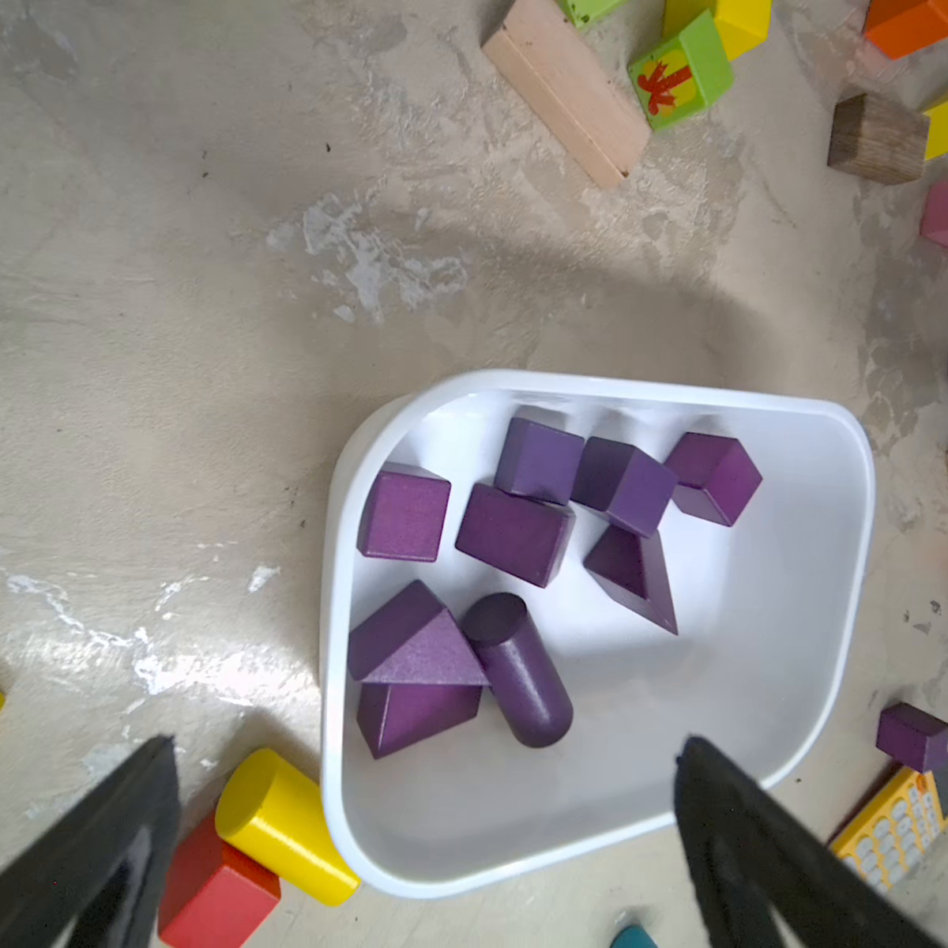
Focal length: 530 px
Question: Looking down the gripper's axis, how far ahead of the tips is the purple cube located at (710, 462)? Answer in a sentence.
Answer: Depth-wise, along the approach, the purple cube located at (710, 462) lies in front of the fingers by 15.7 cm.

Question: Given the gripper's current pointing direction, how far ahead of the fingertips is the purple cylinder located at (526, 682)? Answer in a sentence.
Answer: The forward offset of the purple cylinder located at (526, 682) from the gripper's fingertips along the gripper's axis is 9.4 cm.

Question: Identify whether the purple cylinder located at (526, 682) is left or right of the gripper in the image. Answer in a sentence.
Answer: To bring the tool in line with the purple cylinder located at (526, 682), nudge it right.

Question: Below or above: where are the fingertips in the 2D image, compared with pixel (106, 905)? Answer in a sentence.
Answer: In the 2D image, the fingertips are above pixel (106, 905).

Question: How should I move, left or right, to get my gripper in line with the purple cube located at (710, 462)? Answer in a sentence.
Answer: Relative to the end effector, the purple cube located at (710, 462) falls on the right.

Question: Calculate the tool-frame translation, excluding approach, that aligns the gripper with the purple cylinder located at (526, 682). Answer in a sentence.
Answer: To center the purple cylinder located at (526, 682) on the tool axis, the gripper moves 4.0 cm right and 8.7 cm down.

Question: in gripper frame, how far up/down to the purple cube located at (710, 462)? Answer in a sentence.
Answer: The gripper's vertical error to the purple cube located at (710, 462), expressed in its own frame, is 2.4 cm down.

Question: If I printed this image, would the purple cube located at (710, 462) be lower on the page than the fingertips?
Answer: No.

